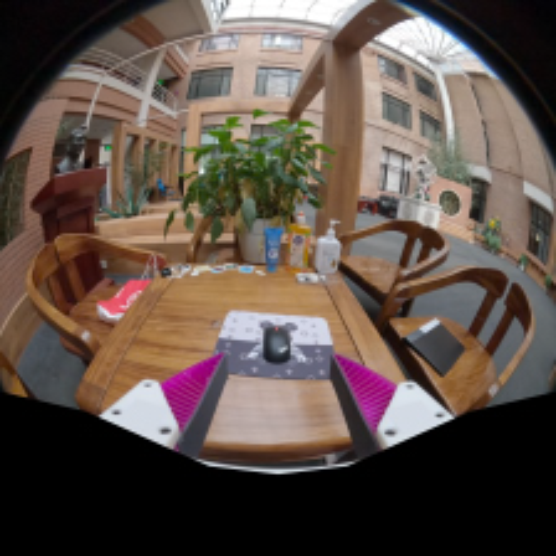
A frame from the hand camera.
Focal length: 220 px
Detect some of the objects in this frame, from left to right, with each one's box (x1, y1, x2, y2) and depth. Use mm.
red bag: [97, 256, 156, 323], 640 mm
wooden chair: [186, 216, 238, 263], 1095 mm
black computer mouse: [263, 325, 290, 362], 432 mm
blue tube: [266, 228, 283, 273], 749 mm
orange liquid bottle: [288, 211, 310, 273], 742 mm
white pump bottle: [315, 221, 340, 273], 768 mm
wooden chair: [338, 221, 449, 305], 1188 mm
black notebook: [405, 318, 464, 377], 666 mm

